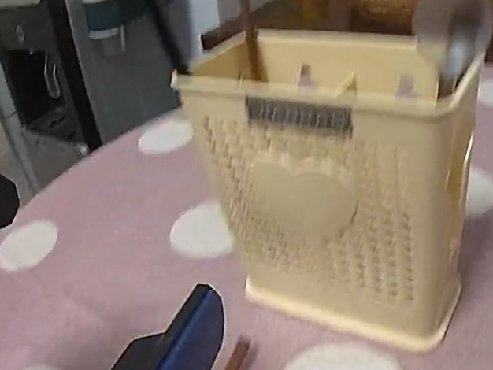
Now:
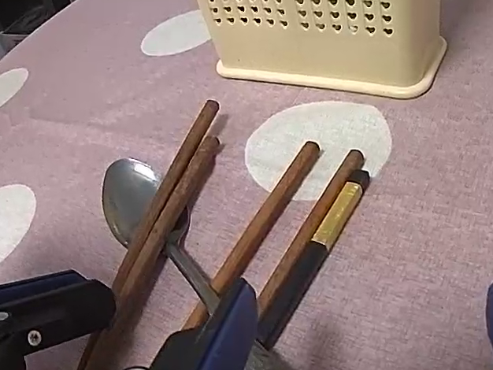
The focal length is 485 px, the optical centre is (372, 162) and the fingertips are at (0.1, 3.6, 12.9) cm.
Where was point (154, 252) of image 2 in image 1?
out of view
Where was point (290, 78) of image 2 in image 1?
[314, 315]
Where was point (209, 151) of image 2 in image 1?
out of view
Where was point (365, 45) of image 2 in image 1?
[387, 304]
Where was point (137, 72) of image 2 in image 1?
[167, 271]
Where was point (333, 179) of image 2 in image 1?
out of view
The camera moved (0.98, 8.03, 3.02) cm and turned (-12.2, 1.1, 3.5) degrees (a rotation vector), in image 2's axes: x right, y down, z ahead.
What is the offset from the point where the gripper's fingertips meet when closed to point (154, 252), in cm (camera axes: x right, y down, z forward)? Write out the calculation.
In image 1: out of view, so can't triangulate
Estimated depth ≈ 18.1 cm
Right of the camera ≈ -8.9 cm
Down from the camera ≈ 3.7 cm
From the fingertips = (right, down, depth) - fingertips = (-8.9, 3.7, 18.1) - (0.1, 3.6, 12.9) = (-9.0, 0.1, 5.2) cm
Is that point where the fingertips would close? no
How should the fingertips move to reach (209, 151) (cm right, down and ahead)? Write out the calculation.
In image 1: out of view, so can't triangulate
Estimated depth ≈ 22.4 cm
Right of the camera ≈ -7.8 cm
Down from the camera ≈ -0.5 cm
From the fingertips = (right, down, depth) - fingertips = (-7.8, -0.5, 22.4) - (0.1, 3.6, 12.9) = (-7.9, -4.1, 9.5) cm
Is that point where the fingertips would close? no
